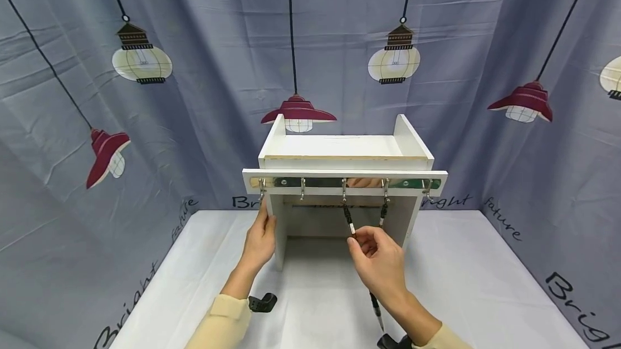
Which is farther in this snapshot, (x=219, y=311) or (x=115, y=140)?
(x=115, y=140)

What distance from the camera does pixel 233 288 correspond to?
1.607 ft

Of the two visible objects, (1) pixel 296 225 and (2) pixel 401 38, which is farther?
(1) pixel 296 225

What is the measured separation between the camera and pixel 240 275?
50.5 cm

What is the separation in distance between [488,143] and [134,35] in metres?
0.96

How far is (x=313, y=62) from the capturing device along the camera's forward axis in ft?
2.01

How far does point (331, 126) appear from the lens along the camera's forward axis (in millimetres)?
723

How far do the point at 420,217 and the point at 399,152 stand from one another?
0.36 metres

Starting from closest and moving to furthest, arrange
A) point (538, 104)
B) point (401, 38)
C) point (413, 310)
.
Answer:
point (413, 310)
point (401, 38)
point (538, 104)

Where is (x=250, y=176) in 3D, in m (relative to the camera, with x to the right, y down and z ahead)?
(-0.113, 0.004, 0.507)

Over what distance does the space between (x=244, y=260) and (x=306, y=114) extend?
16.68 inches

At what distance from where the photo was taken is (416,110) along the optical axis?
0.68m

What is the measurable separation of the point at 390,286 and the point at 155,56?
2.329 feet

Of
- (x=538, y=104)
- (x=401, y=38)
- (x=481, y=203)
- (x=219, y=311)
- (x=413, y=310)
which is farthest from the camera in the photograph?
(x=481, y=203)

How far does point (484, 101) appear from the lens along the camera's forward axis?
684mm

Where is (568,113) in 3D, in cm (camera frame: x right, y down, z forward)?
(57.4, -15.2, 56.5)

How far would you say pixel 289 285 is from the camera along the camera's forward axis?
0.69m

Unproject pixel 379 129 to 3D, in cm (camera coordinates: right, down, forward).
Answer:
(18.9, -13.7, 71.7)

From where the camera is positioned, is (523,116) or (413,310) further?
(523,116)

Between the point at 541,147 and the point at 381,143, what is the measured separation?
39.8 cm

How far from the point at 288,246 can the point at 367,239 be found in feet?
1.21

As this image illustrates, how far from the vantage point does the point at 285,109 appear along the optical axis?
2.291 feet

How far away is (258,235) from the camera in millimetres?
554
